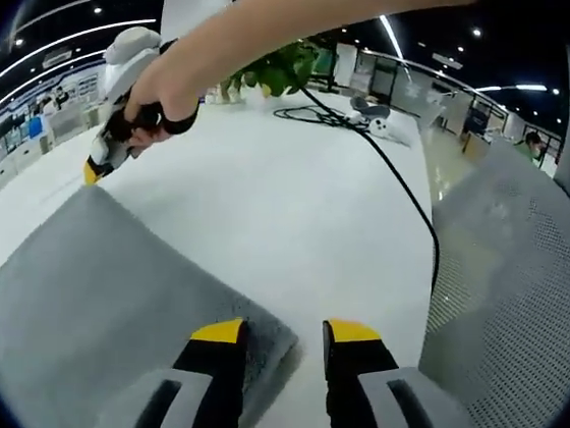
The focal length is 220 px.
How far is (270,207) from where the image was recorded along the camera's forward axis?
0.784 feet

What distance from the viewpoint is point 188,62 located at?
11.2 centimetres

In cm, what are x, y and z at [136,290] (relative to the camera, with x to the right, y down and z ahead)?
(-12.1, 6.0, 13.6)

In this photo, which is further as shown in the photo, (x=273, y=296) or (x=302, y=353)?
(x=273, y=296)

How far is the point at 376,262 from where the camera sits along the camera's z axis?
7.35 inches

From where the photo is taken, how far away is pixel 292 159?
34.8 centimetres

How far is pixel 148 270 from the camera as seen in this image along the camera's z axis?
0.153m

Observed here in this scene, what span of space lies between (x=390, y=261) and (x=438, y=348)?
0.322 ft

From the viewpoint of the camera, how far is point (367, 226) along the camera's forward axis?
0.746 ft

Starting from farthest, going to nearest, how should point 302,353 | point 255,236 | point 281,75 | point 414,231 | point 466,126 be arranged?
point 466,126
point 281,75
point 414,231
point 255,236
point 302,353

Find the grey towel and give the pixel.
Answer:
[88,291]

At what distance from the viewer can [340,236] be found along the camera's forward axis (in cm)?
21.0

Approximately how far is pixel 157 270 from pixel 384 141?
594mm

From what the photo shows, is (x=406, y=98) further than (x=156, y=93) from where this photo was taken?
Yes

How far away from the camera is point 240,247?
0.188 m

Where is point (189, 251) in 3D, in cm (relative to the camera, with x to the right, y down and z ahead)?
(-8.5, 3.2, 17.7)

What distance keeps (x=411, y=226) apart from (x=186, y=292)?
0.837ft

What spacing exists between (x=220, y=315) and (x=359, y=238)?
0.152 meters
